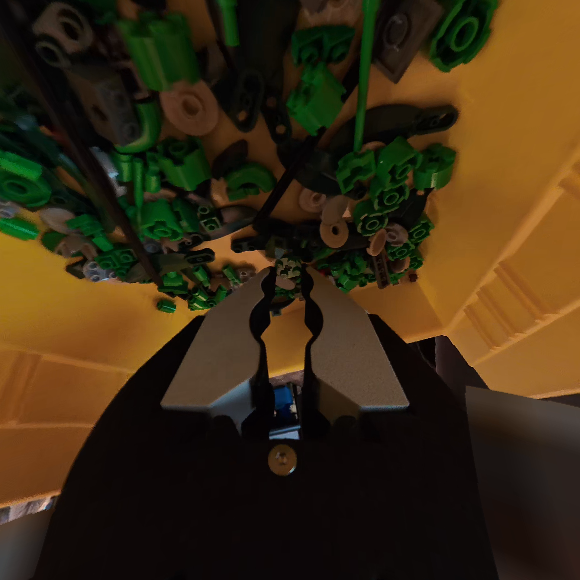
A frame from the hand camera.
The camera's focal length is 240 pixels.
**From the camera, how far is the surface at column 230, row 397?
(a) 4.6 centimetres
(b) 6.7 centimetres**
(b)

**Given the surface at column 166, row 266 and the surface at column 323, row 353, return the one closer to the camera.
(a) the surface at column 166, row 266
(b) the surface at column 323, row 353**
(b)

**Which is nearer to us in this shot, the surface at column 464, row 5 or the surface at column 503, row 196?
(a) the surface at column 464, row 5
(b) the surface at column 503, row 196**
(a)

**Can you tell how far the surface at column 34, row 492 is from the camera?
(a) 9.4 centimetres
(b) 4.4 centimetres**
(a)

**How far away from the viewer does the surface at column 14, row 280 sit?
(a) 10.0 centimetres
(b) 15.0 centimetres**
(a)

